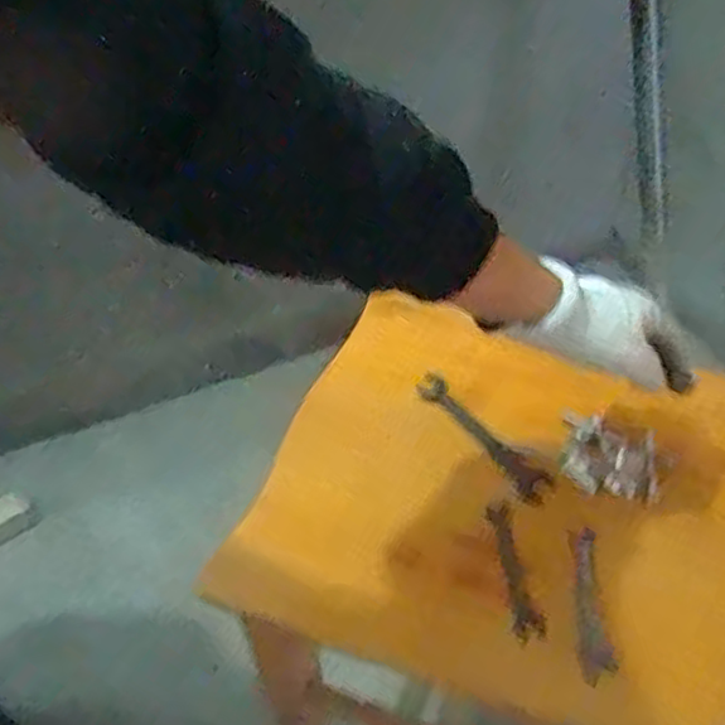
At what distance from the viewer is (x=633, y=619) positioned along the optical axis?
1.744 ft

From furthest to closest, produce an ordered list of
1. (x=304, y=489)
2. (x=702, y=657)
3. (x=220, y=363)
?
(x=220, y=363)
(x=304, y=489)
(x=702, y=657)

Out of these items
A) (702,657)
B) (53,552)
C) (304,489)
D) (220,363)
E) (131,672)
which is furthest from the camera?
(220,363)

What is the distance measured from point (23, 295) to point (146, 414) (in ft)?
0.783

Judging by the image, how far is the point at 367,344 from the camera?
27.07 inches

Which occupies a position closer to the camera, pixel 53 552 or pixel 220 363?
pixel 53 552

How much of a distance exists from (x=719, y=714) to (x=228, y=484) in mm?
704

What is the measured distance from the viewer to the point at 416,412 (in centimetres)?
64.5

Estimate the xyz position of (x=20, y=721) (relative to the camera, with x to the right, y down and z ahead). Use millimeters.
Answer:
(-366, 385, 870)

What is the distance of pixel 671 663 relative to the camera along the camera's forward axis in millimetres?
511

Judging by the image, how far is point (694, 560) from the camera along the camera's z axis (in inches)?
21.80

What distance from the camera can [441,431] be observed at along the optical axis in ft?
2.079

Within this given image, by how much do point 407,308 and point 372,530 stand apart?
0.736ft

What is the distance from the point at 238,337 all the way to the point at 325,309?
13.7 centimetres

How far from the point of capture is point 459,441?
0.630m

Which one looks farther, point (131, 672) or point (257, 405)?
point (257, 405)

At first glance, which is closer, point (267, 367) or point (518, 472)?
point (518, 472)

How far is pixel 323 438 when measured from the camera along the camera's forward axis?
62.2 cm

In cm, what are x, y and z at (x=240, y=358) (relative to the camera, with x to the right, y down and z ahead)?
(-17.6, -0.6, 114.7)

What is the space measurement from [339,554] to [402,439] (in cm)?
11.1

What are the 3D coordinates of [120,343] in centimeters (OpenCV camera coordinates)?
(-34.6, -2.7, 114.7)

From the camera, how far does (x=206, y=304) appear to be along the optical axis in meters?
1.147

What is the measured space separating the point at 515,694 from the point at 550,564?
0.093 metres
